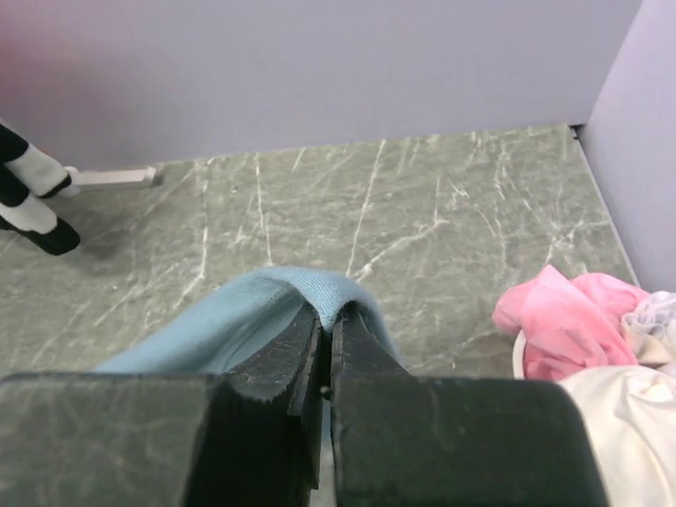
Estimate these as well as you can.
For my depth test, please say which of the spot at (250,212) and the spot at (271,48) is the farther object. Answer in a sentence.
For the spot at (250,212) versus the spot at (271,48), the deeper object is the spot at (250,212).

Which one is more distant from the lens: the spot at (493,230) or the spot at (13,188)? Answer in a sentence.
Measured from the camera, the farther of the spot at (493,230) and the spot at (13,188) is the spot at (493,230).

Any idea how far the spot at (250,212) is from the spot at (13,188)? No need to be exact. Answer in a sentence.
The estimated distance from the spot at (13,188) to the spot at (250,212) is 32 cm.

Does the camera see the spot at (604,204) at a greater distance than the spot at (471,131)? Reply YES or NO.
NO

